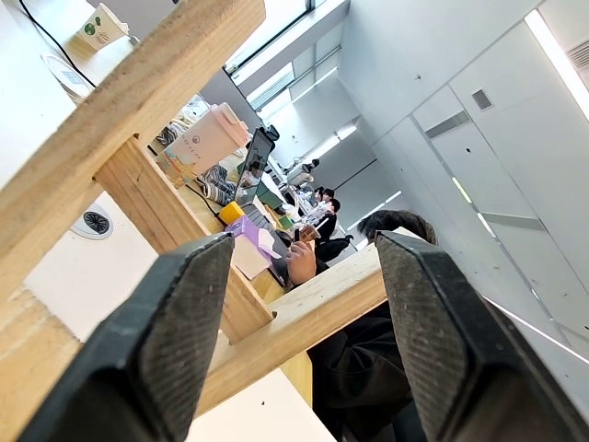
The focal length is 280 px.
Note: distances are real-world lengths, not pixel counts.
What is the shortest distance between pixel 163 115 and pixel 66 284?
0.597 feet

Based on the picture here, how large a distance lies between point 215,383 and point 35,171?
4.96 inches

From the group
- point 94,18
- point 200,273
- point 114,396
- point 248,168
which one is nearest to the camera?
point 114,396

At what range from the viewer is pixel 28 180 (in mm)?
119

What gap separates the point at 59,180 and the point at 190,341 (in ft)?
0.342

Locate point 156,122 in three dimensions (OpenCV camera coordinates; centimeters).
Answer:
(-7.6, -5.8, 14.8)

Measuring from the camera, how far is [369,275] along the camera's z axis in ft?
0.467

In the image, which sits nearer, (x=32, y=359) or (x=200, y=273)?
(x=200, y=273)

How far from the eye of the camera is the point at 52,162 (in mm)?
120

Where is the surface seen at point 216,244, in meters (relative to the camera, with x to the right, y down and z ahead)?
(-0.026, 0.004, 0.088)

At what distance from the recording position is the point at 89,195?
0.146 metres

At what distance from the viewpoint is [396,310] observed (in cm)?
8.7

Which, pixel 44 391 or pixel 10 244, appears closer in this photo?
pixel 10 244

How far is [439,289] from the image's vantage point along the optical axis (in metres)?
0.062

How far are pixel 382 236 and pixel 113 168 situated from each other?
0.132m

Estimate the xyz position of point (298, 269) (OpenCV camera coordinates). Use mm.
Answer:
(-4, 114, 832)

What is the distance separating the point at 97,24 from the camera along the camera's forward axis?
2.016 feet

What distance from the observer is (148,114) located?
13.5 centimetres

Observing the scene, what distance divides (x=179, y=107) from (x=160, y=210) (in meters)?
0.059

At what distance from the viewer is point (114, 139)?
0.127 metres

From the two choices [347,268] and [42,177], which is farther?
[347,268]

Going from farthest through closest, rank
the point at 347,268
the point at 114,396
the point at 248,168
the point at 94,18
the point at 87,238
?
the point at 248,168 → the point at 94,18 → the point at 87,238 → the point at 347,268 → the point at 114,396
